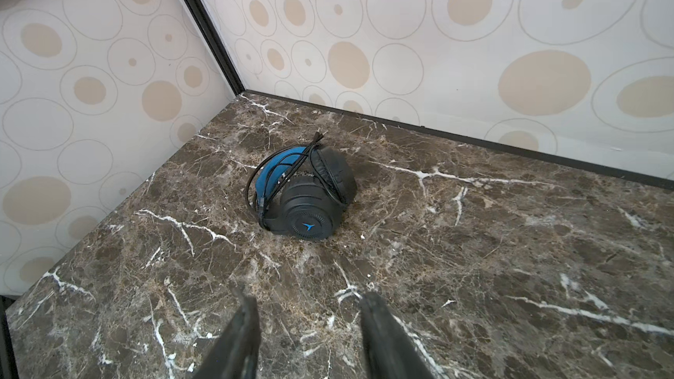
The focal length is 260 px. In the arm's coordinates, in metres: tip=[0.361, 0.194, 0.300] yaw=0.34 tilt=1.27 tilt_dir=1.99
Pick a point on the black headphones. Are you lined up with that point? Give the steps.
Black headphones: at (303, 194)
Spot straight below the gripper: below the image
Error right in the image ≈ -0.059 m
Error up in the image ≈ 0.201 m
Image right, in the arm's axes = (cos(yaw), sin(yaw)) = (cos(0.34), sin(0.34)) = (0.943, 0.333)
Image up, in the arm's axes = (-sin(yaw), cos(yaw)) = (-0.333, 0.943)
Move = error right × image right + error up × image up = -0.059 × (0.943, 0.333) + 0.201 × (-0.333, 0.943) = (-0.123, 0.170) m
Goal = tip + move = (0.361, 0.194) + (-0.123, 0.170) = (0.238, 0.364) m
Length of the move = √((-0.123)² + 0.170²) = 0.210 m
Lined up (within 0.02 m)? 0.210 ≥ 0.02, so no
